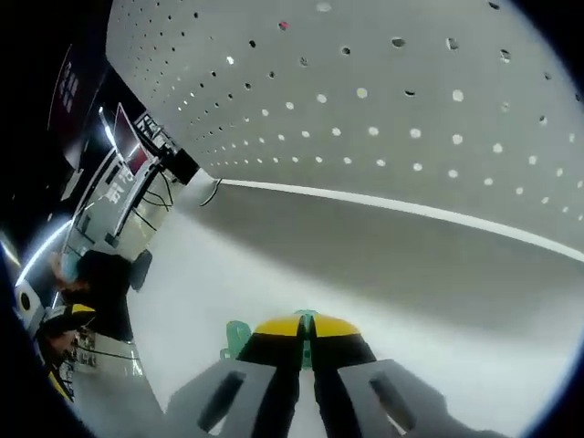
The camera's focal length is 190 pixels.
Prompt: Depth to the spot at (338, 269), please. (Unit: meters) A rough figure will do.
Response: 0.15 metres

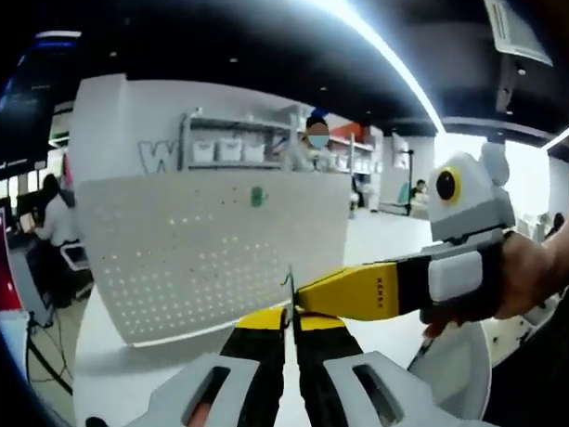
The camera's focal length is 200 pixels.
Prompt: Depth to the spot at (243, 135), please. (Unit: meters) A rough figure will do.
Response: 2.84 metres

